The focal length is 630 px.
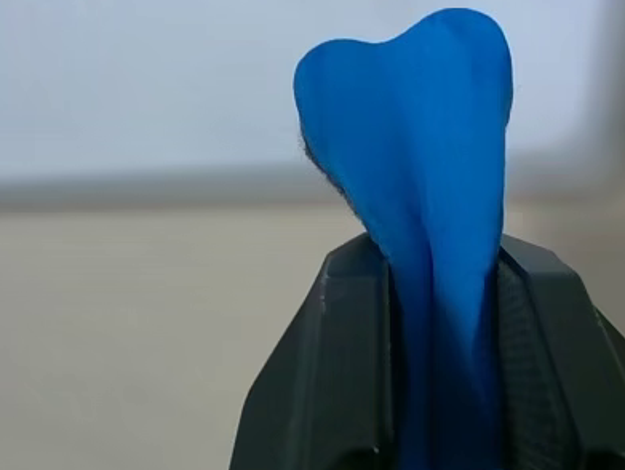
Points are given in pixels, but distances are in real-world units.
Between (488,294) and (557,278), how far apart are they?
1.2 cm

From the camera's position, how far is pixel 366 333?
68mm

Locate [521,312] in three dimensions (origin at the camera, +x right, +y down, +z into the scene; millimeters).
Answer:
(25, 9, 74)

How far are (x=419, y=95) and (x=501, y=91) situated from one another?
0.039ft

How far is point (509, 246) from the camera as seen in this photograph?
3.36 inches

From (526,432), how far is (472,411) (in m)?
0.011

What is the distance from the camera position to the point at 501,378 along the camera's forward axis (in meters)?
0.083

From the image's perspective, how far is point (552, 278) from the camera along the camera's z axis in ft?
0.243

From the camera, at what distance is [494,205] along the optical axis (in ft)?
0.280

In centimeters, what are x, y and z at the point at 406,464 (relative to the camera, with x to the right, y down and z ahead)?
(1.2, 3.0, 8.4)

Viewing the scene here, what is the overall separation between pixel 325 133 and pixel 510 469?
0.170ft

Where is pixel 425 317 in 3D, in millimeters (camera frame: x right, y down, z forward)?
(15, 11, 83)

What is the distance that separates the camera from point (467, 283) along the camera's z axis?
0.083 meters

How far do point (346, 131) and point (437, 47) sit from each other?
19 mm

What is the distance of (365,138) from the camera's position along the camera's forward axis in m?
0.092

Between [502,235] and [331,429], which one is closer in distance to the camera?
[331,429]

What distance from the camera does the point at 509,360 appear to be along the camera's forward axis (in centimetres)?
7.9

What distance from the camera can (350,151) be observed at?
9.2 cm

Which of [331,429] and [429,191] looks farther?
[429,191]
